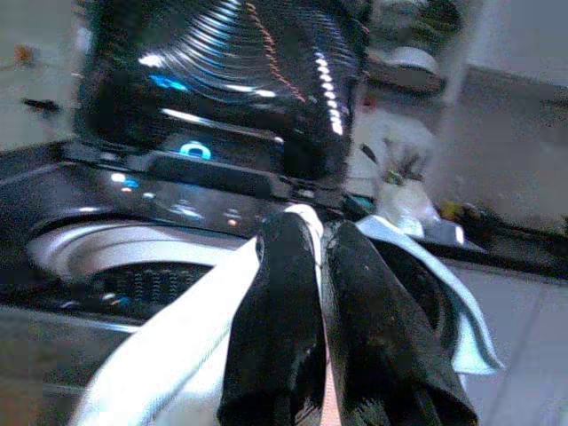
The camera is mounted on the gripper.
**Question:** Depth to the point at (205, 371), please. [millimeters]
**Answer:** 82

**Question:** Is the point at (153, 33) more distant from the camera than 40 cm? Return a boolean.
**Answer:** true

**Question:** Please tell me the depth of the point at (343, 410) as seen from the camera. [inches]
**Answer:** 2.5

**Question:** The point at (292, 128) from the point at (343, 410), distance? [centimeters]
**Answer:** 57.3

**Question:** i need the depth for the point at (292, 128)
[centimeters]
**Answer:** 61.1

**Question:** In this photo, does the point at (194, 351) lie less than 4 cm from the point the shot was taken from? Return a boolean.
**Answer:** false

